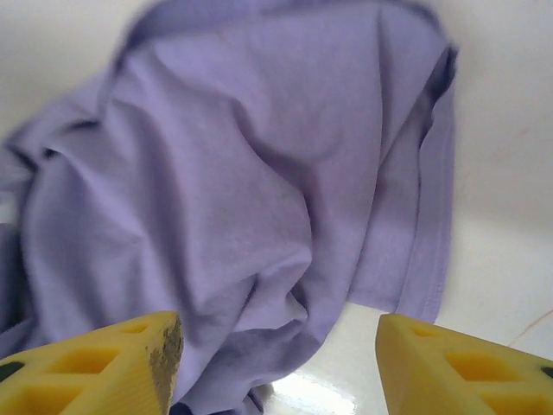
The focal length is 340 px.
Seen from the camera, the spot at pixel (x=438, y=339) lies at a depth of 7.5 cm.
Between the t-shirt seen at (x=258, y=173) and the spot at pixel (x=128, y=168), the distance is 6.2 cm.
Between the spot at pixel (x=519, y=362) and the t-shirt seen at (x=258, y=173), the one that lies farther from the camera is the t-shirt seen at (x=258, y=173).
